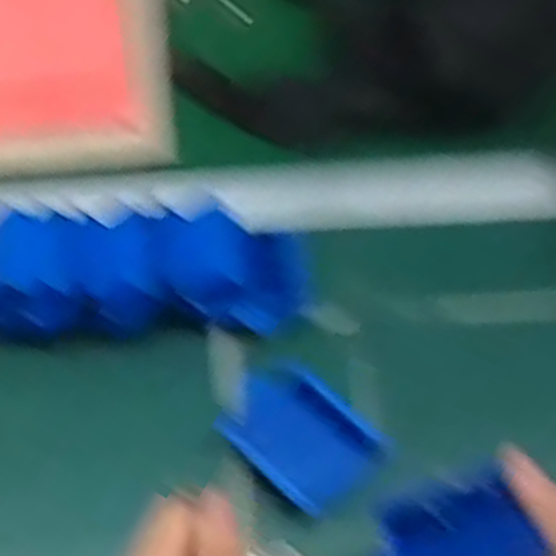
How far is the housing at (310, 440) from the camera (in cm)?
57.6
